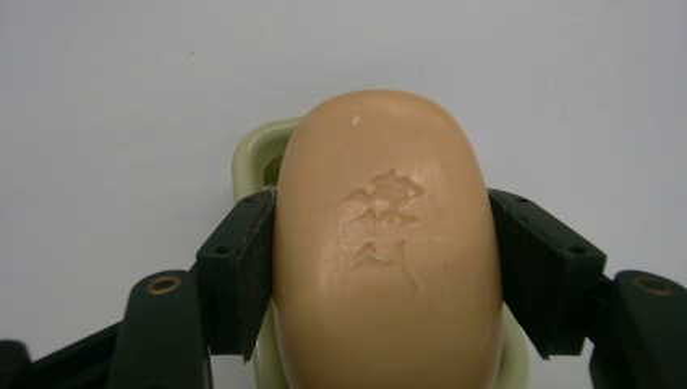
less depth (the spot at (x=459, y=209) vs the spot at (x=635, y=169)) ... the spot at (x=459, y=209)
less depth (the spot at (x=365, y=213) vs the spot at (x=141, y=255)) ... the spot at (x=365, y=213)
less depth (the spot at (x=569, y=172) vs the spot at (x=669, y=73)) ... the spot at (x=569, y=172)
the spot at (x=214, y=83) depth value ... 20 centimeters
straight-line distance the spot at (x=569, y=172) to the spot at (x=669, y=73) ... 10 centimeters
